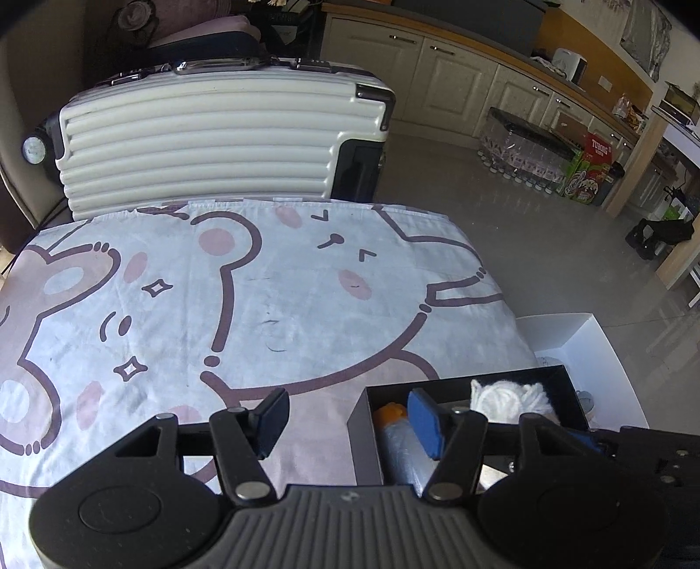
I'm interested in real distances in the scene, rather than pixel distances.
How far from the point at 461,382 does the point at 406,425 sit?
0.178ft

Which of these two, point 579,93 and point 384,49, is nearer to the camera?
point 384,49

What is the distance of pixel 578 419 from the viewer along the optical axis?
23.2cm

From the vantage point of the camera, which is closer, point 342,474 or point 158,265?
point 342,474

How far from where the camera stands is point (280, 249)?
0.38 meters

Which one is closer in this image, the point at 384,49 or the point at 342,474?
the point at 342,474

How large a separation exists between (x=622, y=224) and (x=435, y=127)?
4.028 feet

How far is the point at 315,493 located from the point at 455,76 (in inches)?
56.26

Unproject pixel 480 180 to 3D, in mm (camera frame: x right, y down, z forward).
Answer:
(484, -521, 1070)

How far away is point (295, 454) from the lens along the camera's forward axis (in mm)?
240

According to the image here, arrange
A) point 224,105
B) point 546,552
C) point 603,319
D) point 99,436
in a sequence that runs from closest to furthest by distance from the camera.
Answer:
point 546,552 → point 99,436 → point 224,105 → point 603,319

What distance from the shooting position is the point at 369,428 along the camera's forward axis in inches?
7.94

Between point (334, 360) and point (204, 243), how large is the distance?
21.6cm

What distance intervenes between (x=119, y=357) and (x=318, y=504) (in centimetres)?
29.1

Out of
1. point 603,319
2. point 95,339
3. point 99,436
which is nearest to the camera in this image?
point 99,436

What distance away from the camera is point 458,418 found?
99 millimetres

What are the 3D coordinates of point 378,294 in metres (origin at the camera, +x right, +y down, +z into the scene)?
(0.031, -0.029, 0.361)

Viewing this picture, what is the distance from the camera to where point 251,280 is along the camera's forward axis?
1.117 feet

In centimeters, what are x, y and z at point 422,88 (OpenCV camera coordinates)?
(28.5, -90.8, 102.4)

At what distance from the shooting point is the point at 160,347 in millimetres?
271

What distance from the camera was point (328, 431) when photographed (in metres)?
0.26

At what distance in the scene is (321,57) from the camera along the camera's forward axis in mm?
875
